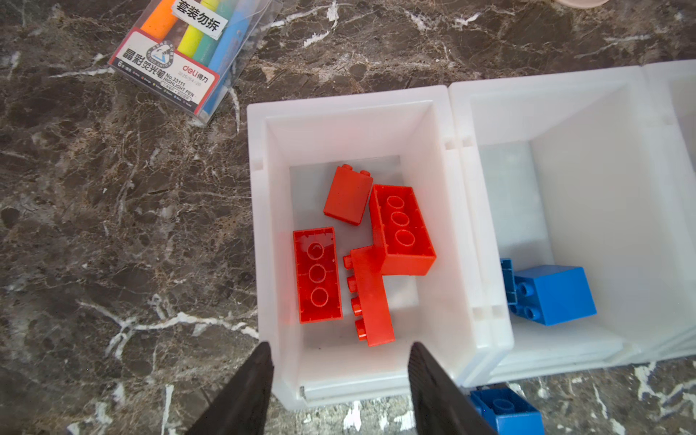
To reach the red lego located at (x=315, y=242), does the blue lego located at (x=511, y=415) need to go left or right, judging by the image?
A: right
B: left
B: left
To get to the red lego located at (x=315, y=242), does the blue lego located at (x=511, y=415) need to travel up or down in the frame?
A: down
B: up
B: up
